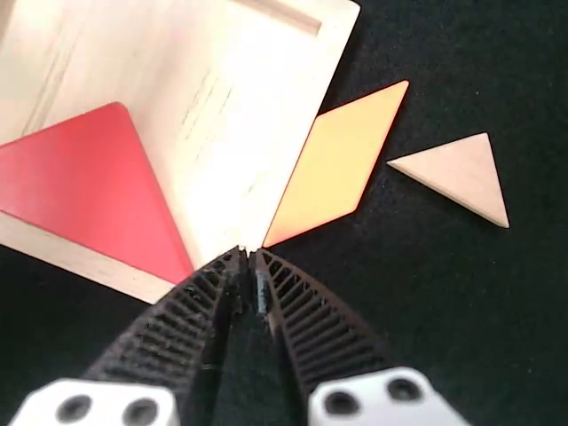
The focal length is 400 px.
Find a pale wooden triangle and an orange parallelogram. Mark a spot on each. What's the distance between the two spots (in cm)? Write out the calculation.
Pale wooden triangle: pixel (457, 173), depth: about 14.1 cm
Orange parallelogram: pixel (342, 169), depth: about 14.0 cm
Gap in the image plane: about 4.0 cm
Depth gap = 14.1 - 14.0 = 0.1 cm
Total distance = sqrt(gap in the image plane^2 + depth gap^2) = sqrt(4.0^2 + 0.1^2) = 4.0 cm
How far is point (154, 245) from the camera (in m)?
0.137
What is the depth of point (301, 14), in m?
0.137
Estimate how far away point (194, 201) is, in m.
0.141
